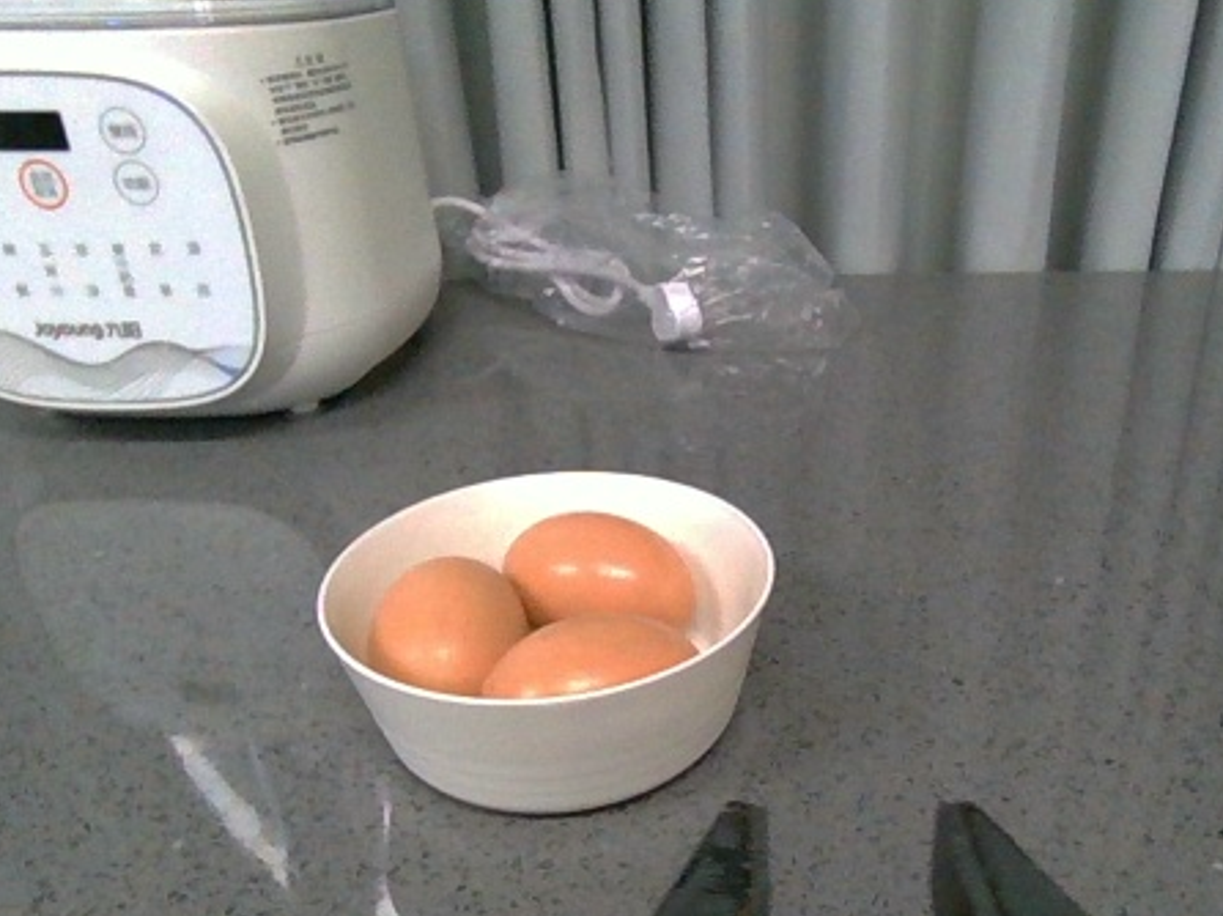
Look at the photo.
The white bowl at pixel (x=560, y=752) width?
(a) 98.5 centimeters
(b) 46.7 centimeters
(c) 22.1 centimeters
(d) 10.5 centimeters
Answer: (d)
